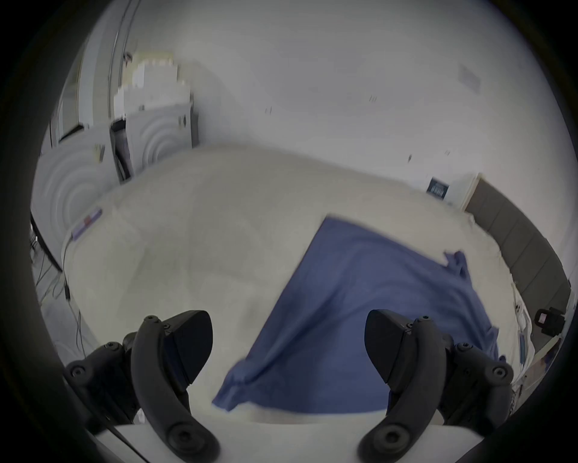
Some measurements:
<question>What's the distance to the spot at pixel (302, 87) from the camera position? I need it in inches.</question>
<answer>Approximately 32.0 in.</answer>
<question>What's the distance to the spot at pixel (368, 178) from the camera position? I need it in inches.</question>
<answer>Approximately 34.1 in.</answer>
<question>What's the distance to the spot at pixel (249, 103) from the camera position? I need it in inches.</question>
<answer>Approximately 37.3 in.</answer>
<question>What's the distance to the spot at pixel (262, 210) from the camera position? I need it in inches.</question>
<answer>Approximately 18.4 in.</answer>
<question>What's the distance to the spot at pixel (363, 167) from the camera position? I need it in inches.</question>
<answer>Approximately 40.0 in.</answer>
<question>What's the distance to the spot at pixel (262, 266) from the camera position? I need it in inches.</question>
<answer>Approximately 13.0 in.</answer>
